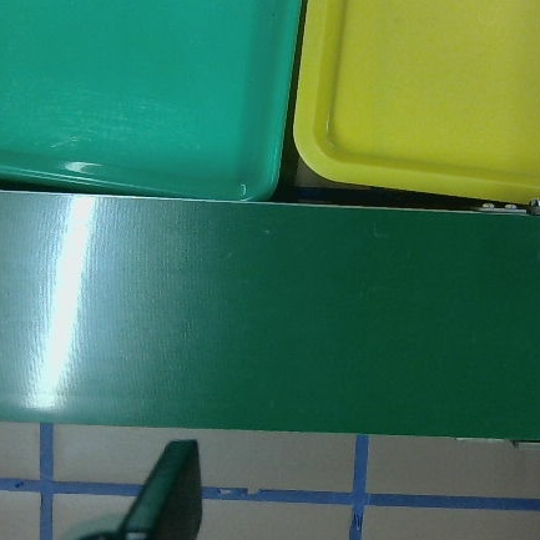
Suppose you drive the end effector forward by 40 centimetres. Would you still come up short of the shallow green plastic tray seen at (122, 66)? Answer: no
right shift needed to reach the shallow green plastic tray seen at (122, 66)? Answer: no
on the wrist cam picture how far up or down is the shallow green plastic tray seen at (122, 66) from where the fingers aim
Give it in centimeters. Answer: up: 15.5 centimetres
